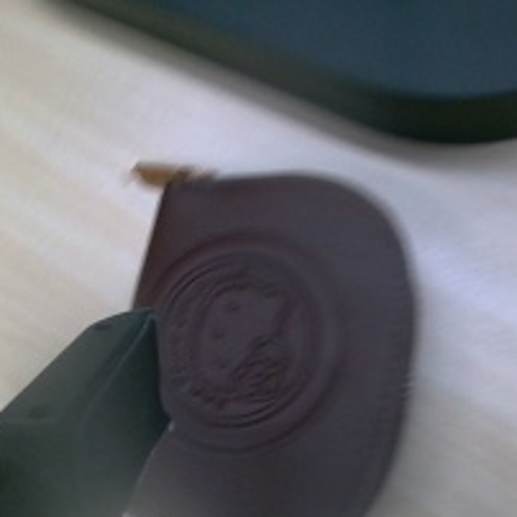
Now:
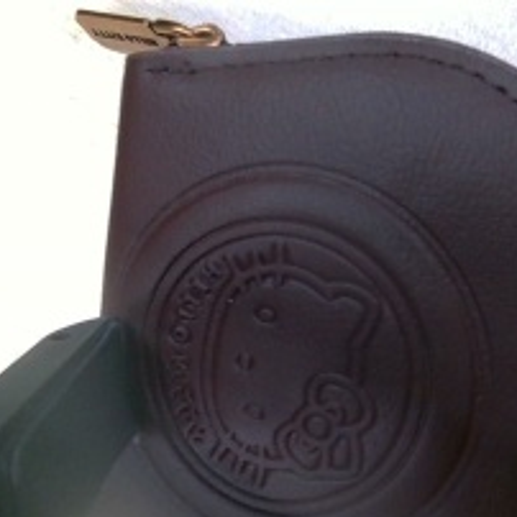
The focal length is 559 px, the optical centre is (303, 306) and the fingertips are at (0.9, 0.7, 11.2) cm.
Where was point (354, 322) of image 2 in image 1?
[279, 308]
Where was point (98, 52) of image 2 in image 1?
[140, 198]
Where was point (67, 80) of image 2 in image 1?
[118, 212]
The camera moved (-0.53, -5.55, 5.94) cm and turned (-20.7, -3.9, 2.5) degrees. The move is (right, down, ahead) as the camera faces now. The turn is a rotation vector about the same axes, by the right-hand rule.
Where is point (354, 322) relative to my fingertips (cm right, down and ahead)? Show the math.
Match in image 1: (279, 308)
Lens distortion: small
Without the rotation = (279, 308) rotated by (20.7, 3.9, -2.5) degrees = (313, 97)
Disparity in y = 97 - 322 = -225 px
Pixels from centre = 97 - 306 = -209 px
Depth = (focal length * move down - pixels from centre * move ahead) / disparity = (559 * (-5.55) - (-209) * 5.94) / (-225) = (-3102.45 - (-1241.46)) / (-225) = -1860.99 / (-225) = 8.3 cm
Right of the camera = (x - centre x) * depth / focal length = (354 - 303) * 8.3 / 559 = 0.8 cm
Down from the camera = (y - centre y) * depth / focal length = (322 - 306) * 8.3 / 559 = 0.2 cm
From the fingertips = (right, down, depth) - fingertips = (0.8, 0.2, 8.3) - (0.9, 0.7, 11.2) = (-0.1, -0.5, -2.9) cm
Between the fingers? maybe
